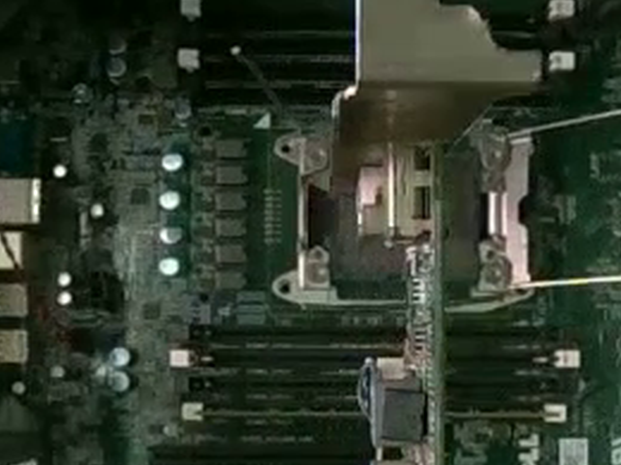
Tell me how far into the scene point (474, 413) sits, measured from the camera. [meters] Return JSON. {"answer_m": 0.360}
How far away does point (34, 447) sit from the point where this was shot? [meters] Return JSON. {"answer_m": 0.357}
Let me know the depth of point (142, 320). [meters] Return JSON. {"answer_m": 0.376}
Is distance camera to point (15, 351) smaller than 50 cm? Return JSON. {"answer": true}
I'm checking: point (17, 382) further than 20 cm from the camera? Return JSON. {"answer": true}
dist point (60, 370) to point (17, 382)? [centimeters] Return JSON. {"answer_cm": 1.7}
